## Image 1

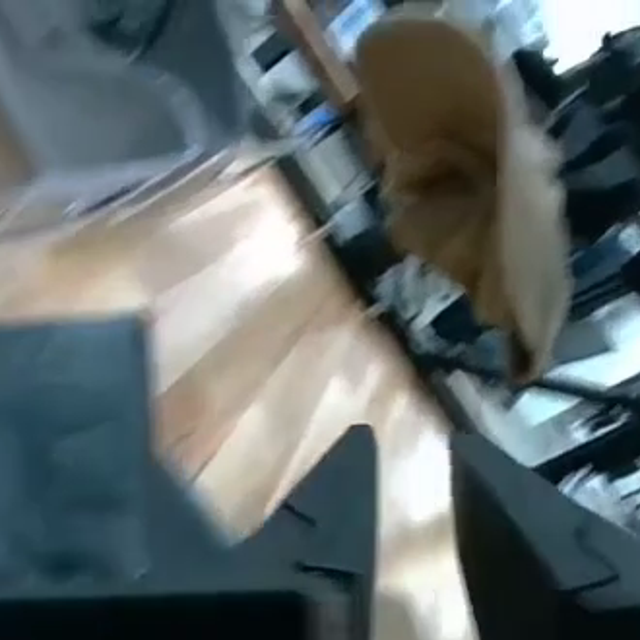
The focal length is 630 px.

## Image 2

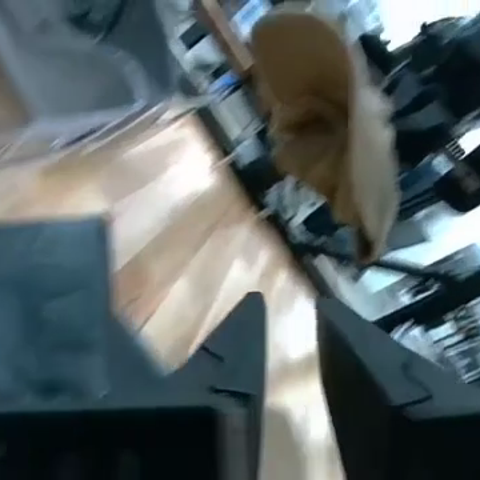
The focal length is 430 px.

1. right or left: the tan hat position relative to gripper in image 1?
right
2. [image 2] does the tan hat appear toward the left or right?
right
